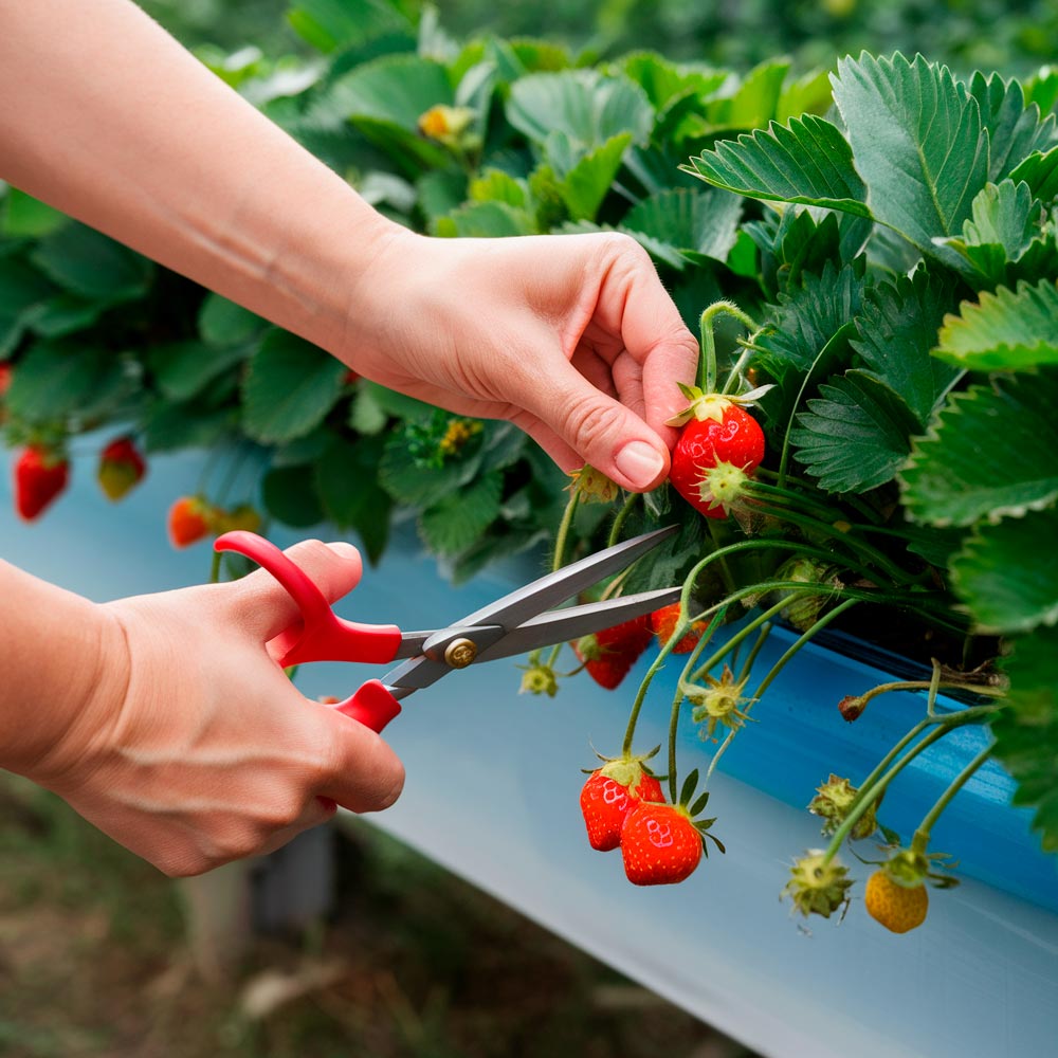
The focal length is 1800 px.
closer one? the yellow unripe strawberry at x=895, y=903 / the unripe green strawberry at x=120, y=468 yellow unripe strawberry
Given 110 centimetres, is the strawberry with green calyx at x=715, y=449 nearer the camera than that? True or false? true
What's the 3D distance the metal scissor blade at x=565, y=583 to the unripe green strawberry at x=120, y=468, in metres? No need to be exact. 0.47
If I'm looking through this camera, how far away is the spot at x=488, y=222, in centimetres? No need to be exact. 76
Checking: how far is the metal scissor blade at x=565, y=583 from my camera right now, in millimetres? 629
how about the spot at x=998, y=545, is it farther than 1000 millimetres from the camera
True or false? false
